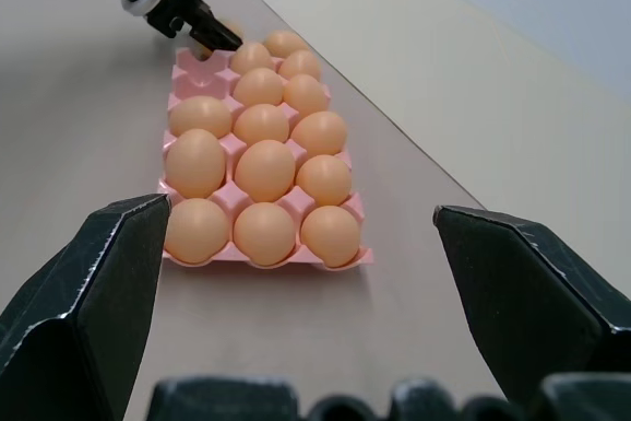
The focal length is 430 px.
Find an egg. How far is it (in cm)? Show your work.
Location: (263, 230)
Edges: (243, 211), (287, 255)
Apparent size = √((287 - 243)² + (255 - 211)²) = 62 px
True size ≈ 3.7 cm
Distance from the camera = focal length × true size / apparent size = 430 × 3.7 / 62 = 25.7 cm
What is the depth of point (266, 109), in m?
0.316
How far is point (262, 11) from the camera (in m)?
0.540
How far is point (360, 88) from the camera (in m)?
0.449
